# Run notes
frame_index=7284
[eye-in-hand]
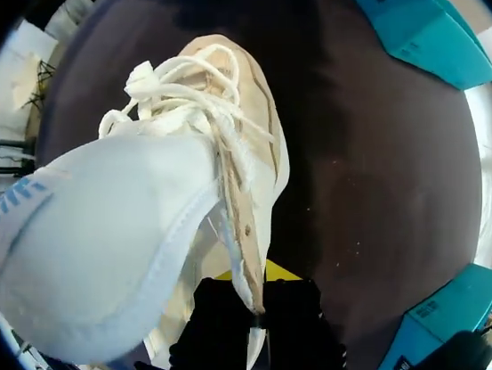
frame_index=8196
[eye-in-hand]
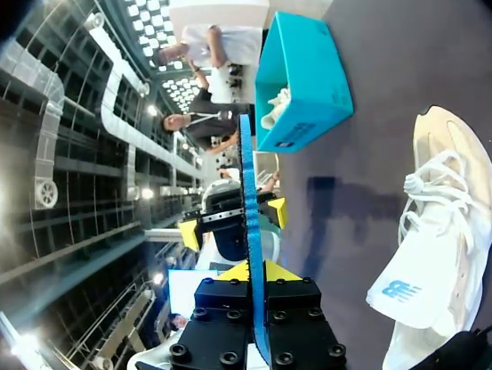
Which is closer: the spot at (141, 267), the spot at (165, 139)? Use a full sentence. Comparing the spot at (141, 267) and the spot at (165, 139), the smaller distance from the camera belongs to the spot at (141, 267).
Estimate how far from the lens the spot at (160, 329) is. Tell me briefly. The depth of the spot at (160, 329) is 458.4 cm.
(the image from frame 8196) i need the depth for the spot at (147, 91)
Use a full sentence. The spot at (147, 91) has a depth from the camera of 519.4 cm.
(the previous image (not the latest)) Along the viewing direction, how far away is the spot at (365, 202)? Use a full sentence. The estimated depth of the spot at (365, 202) from the camera is 17.0 cm.
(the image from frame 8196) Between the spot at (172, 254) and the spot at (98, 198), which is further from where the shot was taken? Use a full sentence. Of the pair the spot at (98, 198) and the spot at (172, 254), the one farther out is the spot at (172, 254).
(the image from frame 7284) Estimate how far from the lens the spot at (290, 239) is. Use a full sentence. From the lens, the spot at (290, 239) is about 17.3 cm away.
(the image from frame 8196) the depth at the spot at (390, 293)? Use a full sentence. The spot at (390, 293) lies at roughly 7.8 cm from the camera.
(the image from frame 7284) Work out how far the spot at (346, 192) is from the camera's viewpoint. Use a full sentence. From the lens, the spot at (346, 192) is about 17.1 cm away.
